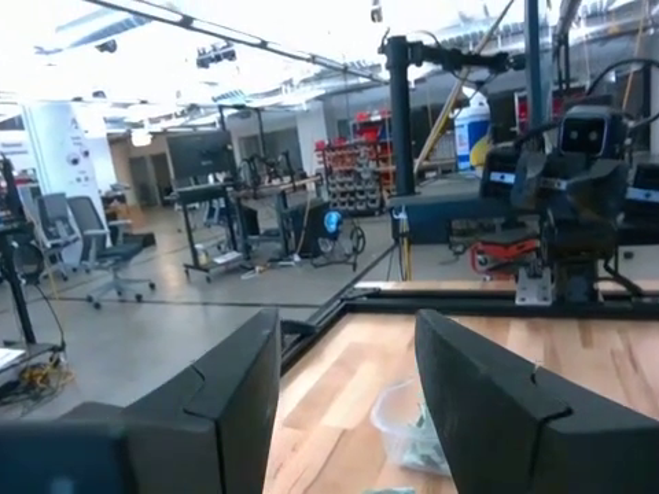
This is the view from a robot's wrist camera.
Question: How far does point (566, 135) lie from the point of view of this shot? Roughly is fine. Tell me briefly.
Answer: Point (566, 135) lies at roughly 20 in from the camera.

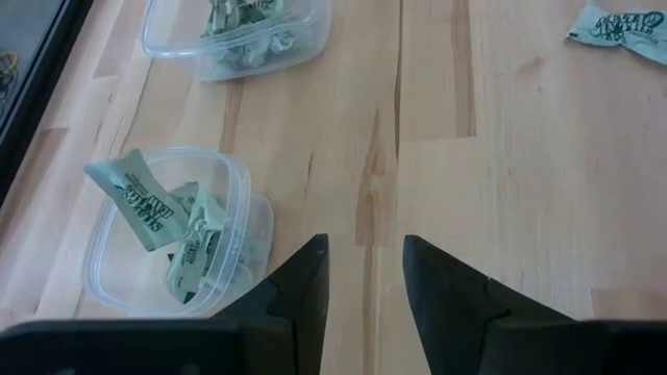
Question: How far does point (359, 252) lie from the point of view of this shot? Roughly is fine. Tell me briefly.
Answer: Point (359, 252) lies at roughly 7 in from the camera.

